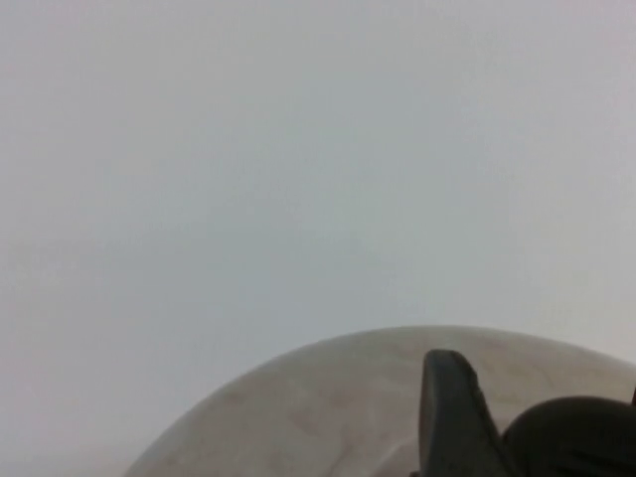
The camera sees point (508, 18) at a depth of 0.322 m.
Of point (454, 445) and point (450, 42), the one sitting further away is point (450, 42).
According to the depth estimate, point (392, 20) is 0.315 m from the camera.
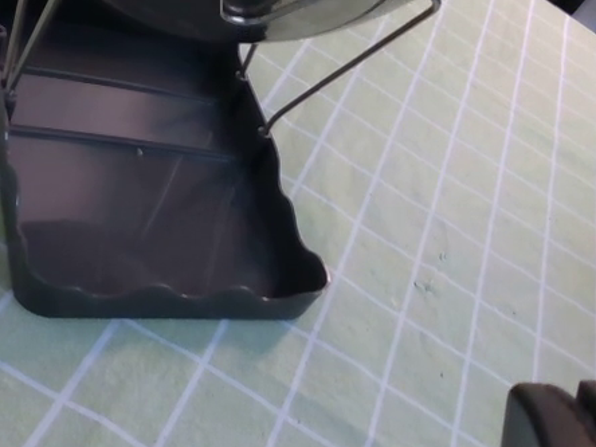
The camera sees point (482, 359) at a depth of 0.431 m.
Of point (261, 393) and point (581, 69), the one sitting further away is point (581, 69).
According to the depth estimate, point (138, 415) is 0.315 m from the camera.
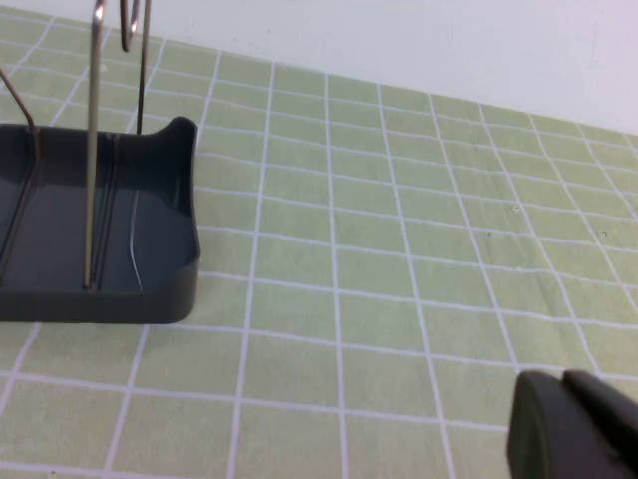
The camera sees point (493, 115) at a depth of 0.555 m.
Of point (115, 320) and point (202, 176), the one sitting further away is point (202, 176).
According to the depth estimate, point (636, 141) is 0.576 m from the camera.
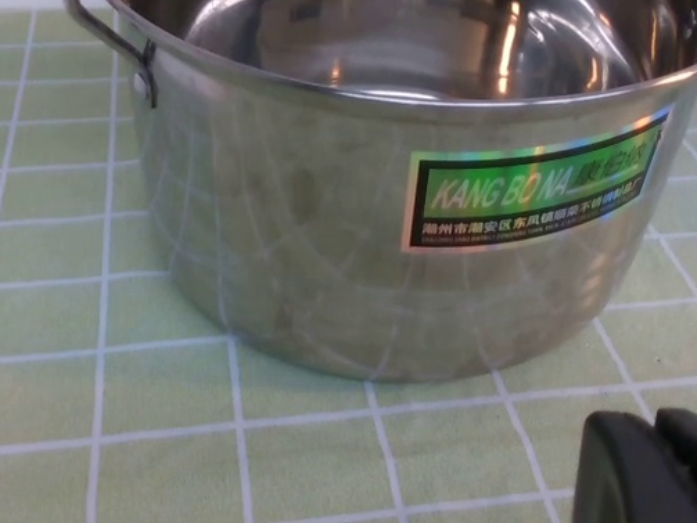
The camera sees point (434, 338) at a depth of 0.285 m.
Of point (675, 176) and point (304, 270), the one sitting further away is point (675, 176).
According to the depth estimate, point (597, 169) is 0.249 m from the camera.
